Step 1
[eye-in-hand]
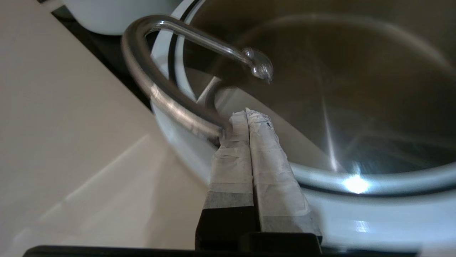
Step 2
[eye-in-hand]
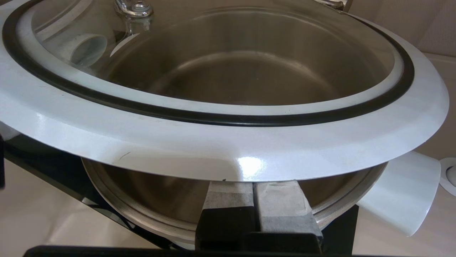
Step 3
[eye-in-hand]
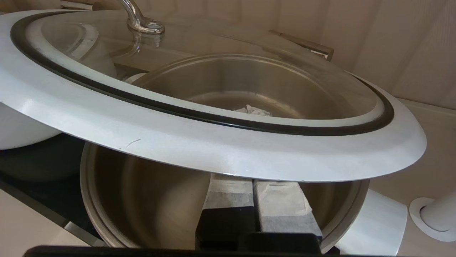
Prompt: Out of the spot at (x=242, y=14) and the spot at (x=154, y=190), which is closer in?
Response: spot at (x=154, y=190)

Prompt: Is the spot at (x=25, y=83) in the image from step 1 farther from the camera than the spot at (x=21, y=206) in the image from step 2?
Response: yes

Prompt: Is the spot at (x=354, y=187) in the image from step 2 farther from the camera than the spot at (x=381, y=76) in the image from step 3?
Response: no

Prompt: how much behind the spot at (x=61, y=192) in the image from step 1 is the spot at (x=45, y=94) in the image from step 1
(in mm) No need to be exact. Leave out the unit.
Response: 115

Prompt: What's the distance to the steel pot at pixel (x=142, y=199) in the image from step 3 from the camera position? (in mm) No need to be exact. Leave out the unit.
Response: 310

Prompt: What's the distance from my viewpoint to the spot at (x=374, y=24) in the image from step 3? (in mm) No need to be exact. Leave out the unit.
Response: 358

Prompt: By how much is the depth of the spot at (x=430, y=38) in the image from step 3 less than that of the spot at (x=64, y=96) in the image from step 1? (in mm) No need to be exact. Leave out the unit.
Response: 55

